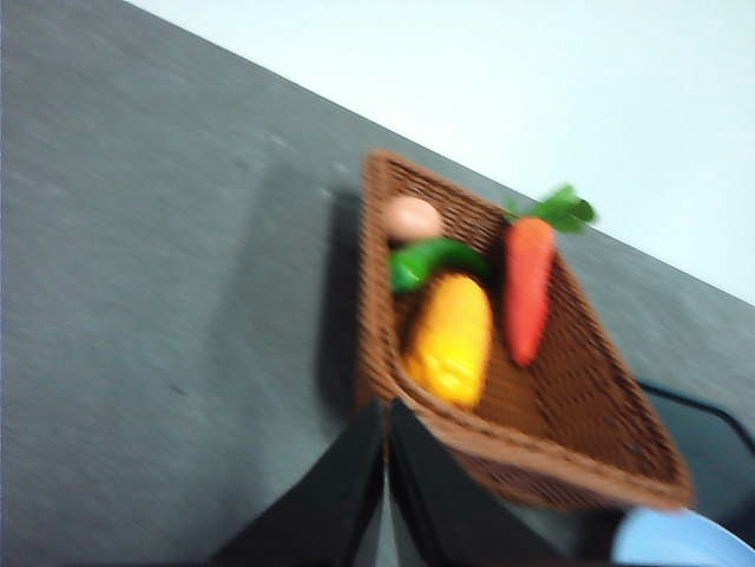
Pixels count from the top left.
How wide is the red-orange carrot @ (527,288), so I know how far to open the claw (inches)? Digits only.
1.4
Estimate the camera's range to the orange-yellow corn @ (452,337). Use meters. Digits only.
0.294
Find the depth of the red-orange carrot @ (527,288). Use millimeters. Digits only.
425
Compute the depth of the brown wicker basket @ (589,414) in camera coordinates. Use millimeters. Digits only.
347
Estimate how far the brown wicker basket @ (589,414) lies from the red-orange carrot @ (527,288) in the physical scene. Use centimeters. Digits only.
11.4
